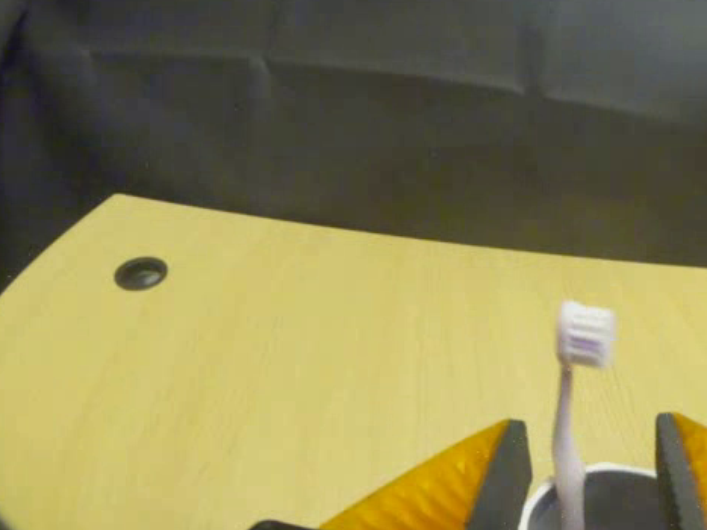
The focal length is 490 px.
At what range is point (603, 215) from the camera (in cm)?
51.1

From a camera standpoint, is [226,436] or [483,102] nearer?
[226,436]

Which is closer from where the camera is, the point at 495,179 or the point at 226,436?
the point at 226,436

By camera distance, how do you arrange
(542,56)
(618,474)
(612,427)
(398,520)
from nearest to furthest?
(398,520)
(618,474)
(612,427)
(542,56)

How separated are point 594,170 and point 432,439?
0.378 metres

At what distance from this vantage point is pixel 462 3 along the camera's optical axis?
1.353 feet

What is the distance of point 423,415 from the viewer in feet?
1.086

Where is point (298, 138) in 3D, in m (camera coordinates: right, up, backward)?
(-0.071, 0.157, -0.546)

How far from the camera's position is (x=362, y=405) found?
1.123ft

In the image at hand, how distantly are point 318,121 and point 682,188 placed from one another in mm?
439

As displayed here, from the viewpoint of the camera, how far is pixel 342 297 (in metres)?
0.457

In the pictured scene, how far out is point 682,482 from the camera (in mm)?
86

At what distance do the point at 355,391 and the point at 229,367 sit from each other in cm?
10.3

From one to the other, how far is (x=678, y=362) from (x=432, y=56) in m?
0.422

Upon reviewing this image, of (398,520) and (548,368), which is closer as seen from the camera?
(398,520)

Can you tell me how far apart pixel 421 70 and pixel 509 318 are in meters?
0.298

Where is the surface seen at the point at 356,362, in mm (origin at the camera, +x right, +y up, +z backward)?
(-2, -86, -382)

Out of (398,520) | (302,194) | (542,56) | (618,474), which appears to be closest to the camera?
(398,520)

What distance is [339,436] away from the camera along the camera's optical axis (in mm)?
317

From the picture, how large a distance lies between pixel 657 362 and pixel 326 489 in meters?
0.305

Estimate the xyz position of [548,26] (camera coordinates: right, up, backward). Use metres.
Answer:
(0.173, 0.272, -0.401)

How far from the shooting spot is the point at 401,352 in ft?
1.285

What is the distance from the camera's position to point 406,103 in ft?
1.613
